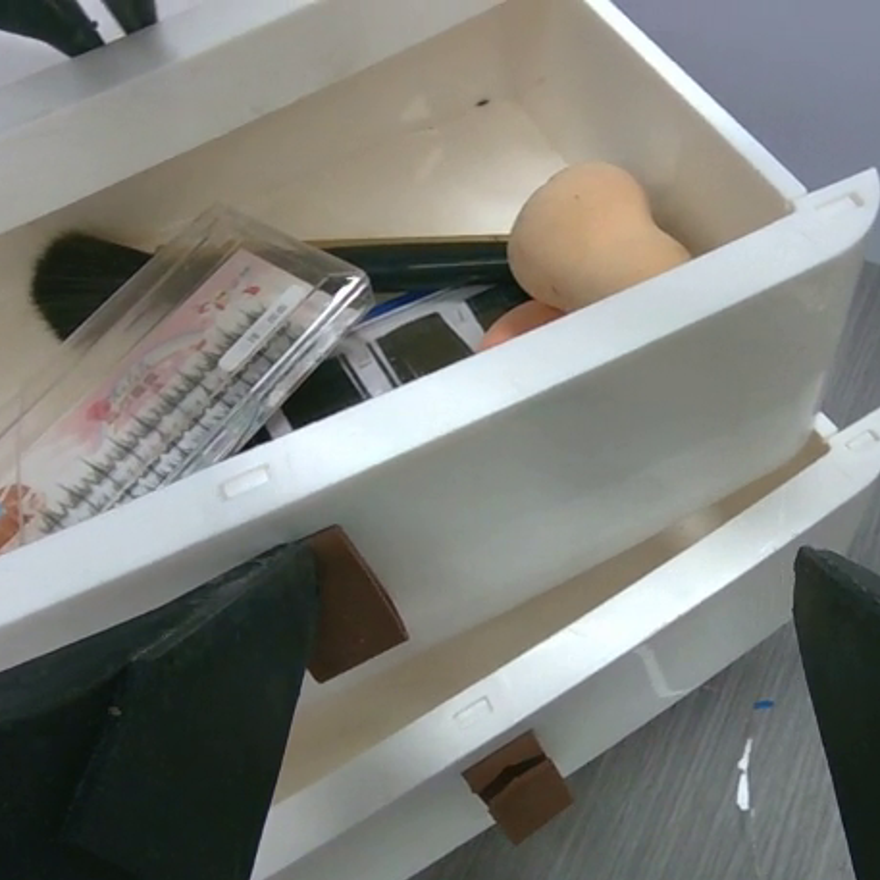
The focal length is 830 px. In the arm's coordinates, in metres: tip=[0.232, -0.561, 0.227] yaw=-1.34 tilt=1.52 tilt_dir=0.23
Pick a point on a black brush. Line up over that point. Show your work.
Black brush: at (89, 264)
Spot straight below the gripper: (581, 670)
Gap right in the picture ≈ -0.142 m
Gap up in the picture ≈ 0.122 m
Picture right, in the arm's axes = (cos(yaw), sin(yaw)) = (cos(-1.34), sin(-1.34)) = (0.229, -0.973)
Picture up, in the arm's axes = (-sin(yaw), cos(yaw)) = (0.973, 0.229)
Move = gap right · picture right + gap up · picture up = -0.142 · (0.229, -0.973) + 0.122 · (0.973, 0.229) = (0.086, 0.166) m
New position = tip + move = (0.232, -0.561) + (0.086, 0.166) = (0.318, -0.395) m
Length of the move = √(0.086² + 0.166²) = 0.187 m
Lined up already (within 0.02 m)? 0.187 ≥ 0.02, so no
